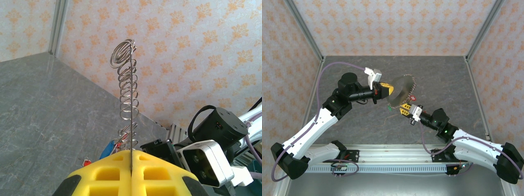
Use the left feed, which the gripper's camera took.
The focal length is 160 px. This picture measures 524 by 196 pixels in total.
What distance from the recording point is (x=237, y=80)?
0.620 meters

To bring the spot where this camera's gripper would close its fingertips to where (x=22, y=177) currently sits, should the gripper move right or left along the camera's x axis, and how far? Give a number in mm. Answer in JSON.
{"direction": "left", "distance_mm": 245}

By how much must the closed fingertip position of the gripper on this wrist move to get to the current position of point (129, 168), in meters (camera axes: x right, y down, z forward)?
(-0.001, -0.004, -0.024)

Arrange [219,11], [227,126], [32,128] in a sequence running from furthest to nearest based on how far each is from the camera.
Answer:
[219,11], [32,128], [227,126]

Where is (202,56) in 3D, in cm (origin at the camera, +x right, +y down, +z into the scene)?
(28.9, -16.4, 62.8)

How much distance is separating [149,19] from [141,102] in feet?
1.238

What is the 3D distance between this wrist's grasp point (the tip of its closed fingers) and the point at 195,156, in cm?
12.0

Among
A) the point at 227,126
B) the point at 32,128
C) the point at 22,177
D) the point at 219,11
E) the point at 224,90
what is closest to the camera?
the point at 227,126

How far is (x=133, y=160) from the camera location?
76 mm

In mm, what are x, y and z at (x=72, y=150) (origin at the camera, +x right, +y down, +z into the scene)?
(-165, 153, 465)

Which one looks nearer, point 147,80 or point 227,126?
point 227,126

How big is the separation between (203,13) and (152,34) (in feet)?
0.652

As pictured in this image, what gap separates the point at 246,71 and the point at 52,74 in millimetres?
776

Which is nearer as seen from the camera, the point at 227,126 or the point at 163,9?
the point at 227,126

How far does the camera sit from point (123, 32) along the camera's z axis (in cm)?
69.7

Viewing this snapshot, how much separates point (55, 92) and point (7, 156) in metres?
0.283

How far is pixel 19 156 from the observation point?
394mm

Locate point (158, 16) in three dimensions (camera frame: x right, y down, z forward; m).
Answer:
(0.115, -0.321, 0.623)

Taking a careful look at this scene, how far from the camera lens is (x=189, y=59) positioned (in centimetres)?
64.9

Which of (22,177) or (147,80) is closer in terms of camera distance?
(22,177)

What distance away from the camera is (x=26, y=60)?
0.679m

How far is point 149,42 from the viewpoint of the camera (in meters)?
0.676

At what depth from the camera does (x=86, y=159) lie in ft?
1.519

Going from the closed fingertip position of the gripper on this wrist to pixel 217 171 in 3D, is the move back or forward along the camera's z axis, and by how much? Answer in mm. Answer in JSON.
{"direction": "forward", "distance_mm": 68}

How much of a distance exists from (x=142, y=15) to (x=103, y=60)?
0.899 ft

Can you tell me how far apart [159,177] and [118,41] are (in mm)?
715

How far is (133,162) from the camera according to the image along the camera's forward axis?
0.073 meters
